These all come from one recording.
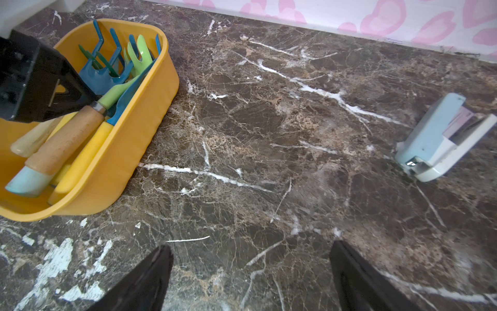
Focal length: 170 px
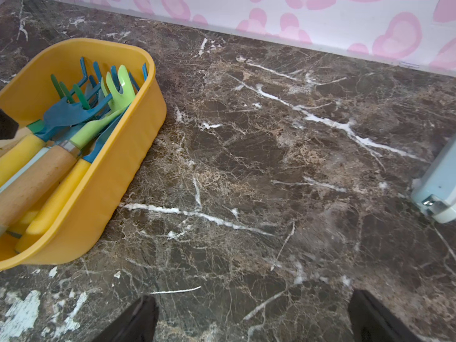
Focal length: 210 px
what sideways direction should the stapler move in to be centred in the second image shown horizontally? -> Left
